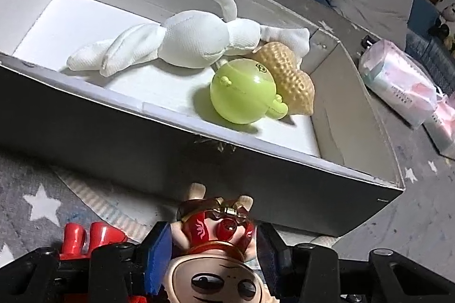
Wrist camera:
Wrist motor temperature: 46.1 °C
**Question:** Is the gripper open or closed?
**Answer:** The gripper is partly open, with its jaws around a figurine.

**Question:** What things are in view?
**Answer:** A box, white soft toy, green ball toy, peanut-shaped object, figurine, pink-and-white packages, starry fabric and gripper.

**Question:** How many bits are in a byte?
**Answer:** Eight bits

**Question:** Before I pick it up, is the green ball toy at x=244, y=91 wider than 3 centimetres? Answer yes or no.
**Answer:** yes

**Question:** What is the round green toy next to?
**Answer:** It is next to a tan, peanut-shaped object.

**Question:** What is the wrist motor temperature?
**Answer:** 46.1 °C

